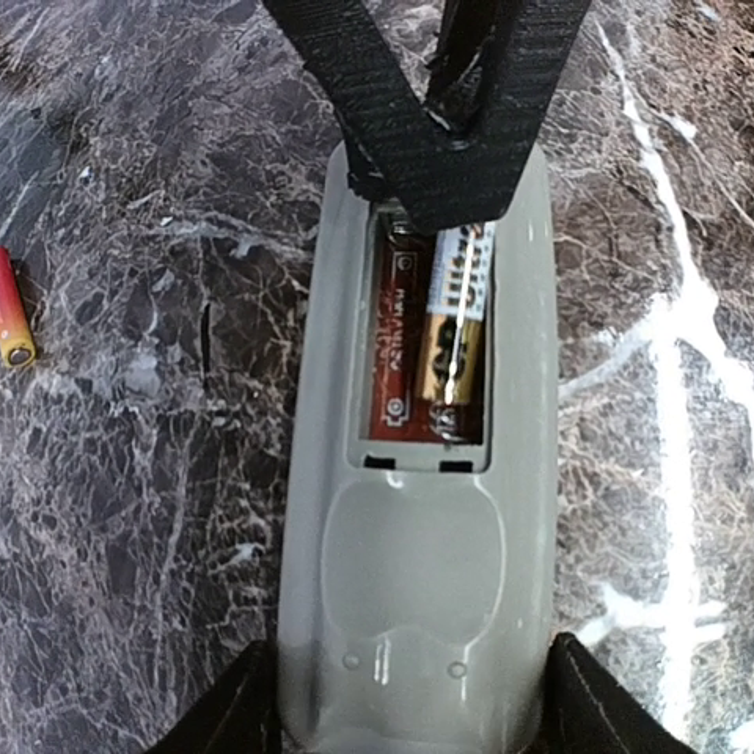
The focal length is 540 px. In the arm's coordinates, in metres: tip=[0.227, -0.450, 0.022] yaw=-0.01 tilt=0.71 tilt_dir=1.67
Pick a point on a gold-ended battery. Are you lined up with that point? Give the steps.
Gold-ended battery: pixel (464, 258)
Spot straight below the gripper: (413, 665)
Offset right in the picture ≈ 0.012 m
Offset up in the picture ≈ 0.072 m
Picture right, in the arm's axes = (cos(yaw), sin(yaw)) = (cos(-0.01), sin(-0.01)) = (1.000, -0.010)
Picture up, in the arm's axes = (-sin(yaw), cos(yaw)) = (0.010, 1.000)
Move = offset right * picture right + offset up * picture up = 0.012 * (1.000, -0.010) + 0.072 * (0.010, 1.000) = (0.013, 0.072) m
New position = tip + move = (0.227, -0.450) + (0.013, 0.072) = (0.240, -0.378) m
Length of the move = sqrt(0.013^2 + 0.072^2) = 0.073 m
Lined up (within 0.02 m)? 0.073 >= 0.02, so no
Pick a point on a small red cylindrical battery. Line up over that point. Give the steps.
Small red cylindrical battery: pixel (16, 346)
Spot straight below the gripper: (413, 665)
Offset right in the picture ≈ -0.106 m
Offset up in the picture ≈ 0.071 m
Picture right, in the arm's axes = (cos(yaw), sin(yaw)) = (cos(-0.01), sin(-0.01)) = (1.000, -0.010)
Picture up, in the arm's axes = (-sin(yaw), cos(yaw)) = (0.010, 1.000)
Move = offset right * picture right + offset up * picture up = -0.106 * (1.000, -0.010) + 0.071 * (0.010, 1.000) = (-0.105, 0.072) m
New position = tip + move = (0.227, -0.450) + (-0.105, 0.072) = (0.122, -0.378) m
Length of the move = sqrt((-0.105)^2 + 0.072^2) = 0.127 m
Lined up before moving (within 0.02 m)? 0.127 >= 0.02, so no
